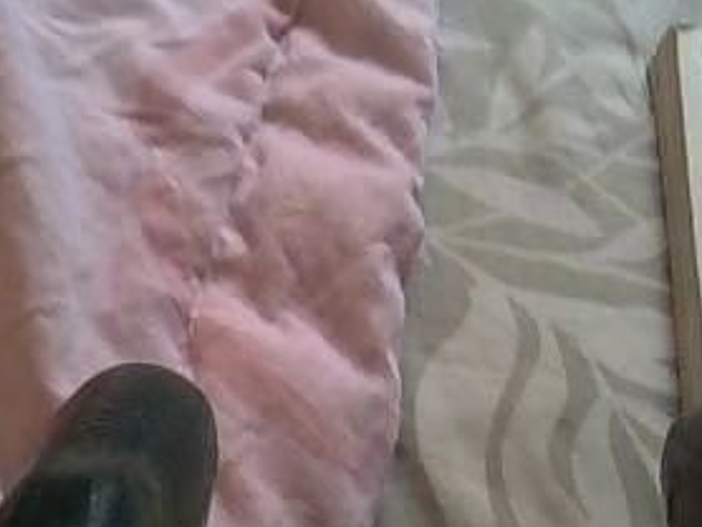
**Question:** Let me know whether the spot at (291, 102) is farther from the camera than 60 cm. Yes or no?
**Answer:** no

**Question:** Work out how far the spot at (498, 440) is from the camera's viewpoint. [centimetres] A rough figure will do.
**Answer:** I'd estimate 24 cm.

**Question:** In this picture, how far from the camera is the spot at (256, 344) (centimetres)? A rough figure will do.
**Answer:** About 23 cm.

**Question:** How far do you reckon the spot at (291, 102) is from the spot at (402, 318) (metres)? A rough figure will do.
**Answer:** Around 0.07 m, point to point.

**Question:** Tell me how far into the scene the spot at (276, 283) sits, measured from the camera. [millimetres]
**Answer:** It's about 238 mm away.

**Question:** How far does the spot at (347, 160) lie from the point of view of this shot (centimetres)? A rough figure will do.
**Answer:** I'd estimate 26 cm.

